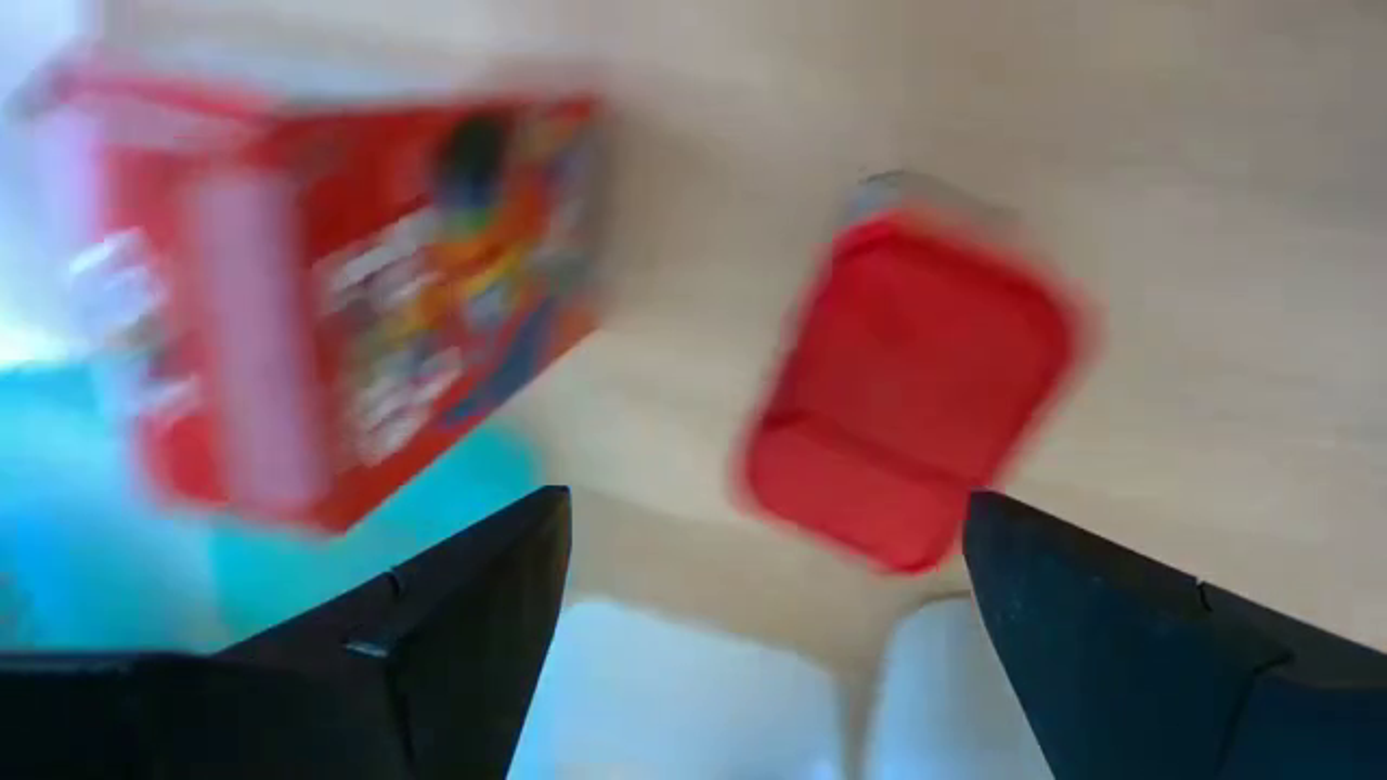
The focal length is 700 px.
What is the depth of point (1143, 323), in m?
0.18
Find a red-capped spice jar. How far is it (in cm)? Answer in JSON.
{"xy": [911, 395], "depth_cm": 12.6}
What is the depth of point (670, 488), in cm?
24.6
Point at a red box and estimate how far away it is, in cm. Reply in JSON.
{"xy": [326, 282], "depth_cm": 11.1}
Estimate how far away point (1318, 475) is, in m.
0.19
